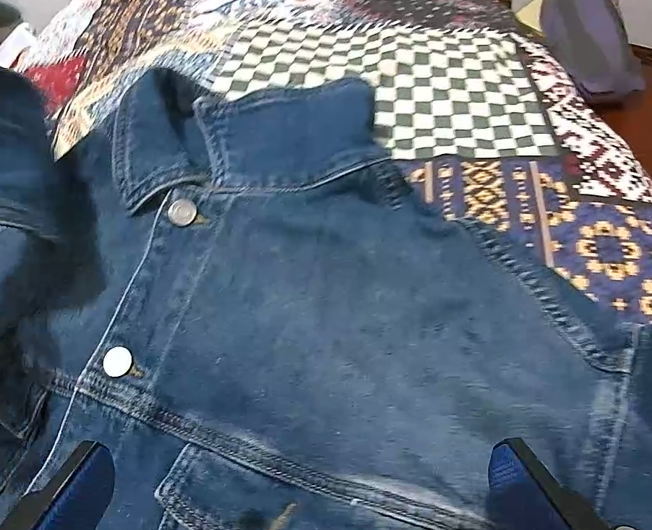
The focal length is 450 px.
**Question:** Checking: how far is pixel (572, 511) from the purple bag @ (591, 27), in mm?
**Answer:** 1432 mm

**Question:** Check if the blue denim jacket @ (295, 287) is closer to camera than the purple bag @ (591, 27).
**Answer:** yes

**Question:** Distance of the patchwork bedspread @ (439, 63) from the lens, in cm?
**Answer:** 35.5 cm

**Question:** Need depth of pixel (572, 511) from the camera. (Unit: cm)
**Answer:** 7.2 cm

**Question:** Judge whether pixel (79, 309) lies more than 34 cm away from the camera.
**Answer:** no

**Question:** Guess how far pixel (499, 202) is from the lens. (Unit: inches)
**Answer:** 10.2 in

